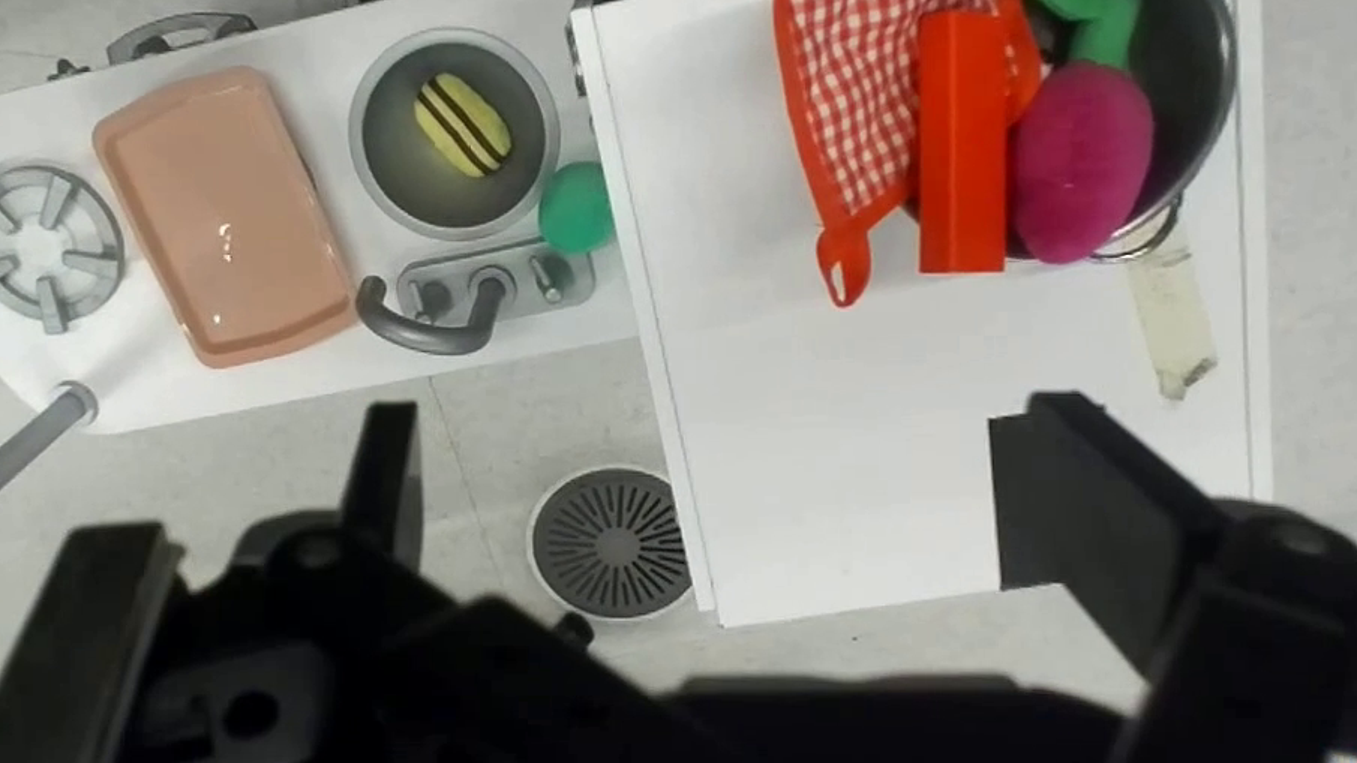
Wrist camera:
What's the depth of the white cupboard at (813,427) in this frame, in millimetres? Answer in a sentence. The depth of the white cupboard at (813,427) is 498 mm.
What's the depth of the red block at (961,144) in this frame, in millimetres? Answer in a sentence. The depth of the red block at (961,144) is 386 mm.
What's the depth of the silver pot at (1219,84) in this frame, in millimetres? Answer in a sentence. The depth of the silver pot at (1219,84) is 377 mm.
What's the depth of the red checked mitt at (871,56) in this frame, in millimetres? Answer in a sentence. The depth of the red checked mitt at (871,56) is 388 mm.
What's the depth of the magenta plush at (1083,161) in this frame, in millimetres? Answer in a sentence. The depth of the magenta plush at (1083,161) is 374 mm.
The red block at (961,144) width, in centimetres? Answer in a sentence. The red block at (961,144) has a width of 3.1 cm.
